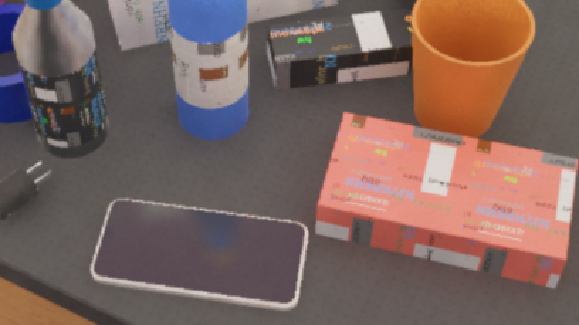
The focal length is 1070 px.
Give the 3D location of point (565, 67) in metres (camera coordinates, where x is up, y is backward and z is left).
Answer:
(0.082, -0.941, -0.235)

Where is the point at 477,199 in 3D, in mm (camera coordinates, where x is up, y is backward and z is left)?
(-27, -806, -137)

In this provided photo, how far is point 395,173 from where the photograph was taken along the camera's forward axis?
819 millimetres

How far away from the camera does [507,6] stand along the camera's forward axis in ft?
2.789

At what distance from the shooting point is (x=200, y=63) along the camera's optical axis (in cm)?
81.1

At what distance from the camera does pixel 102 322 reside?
0.801 meters

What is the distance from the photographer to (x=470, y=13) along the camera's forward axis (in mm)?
871

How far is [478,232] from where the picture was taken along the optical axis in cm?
78.8

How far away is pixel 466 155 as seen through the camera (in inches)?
32.71

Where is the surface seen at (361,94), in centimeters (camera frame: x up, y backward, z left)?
(5.8, -91.8, -6.0)

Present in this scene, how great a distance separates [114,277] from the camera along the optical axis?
31.20 inches

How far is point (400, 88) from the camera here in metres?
0.923

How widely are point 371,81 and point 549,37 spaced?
6.55 inches
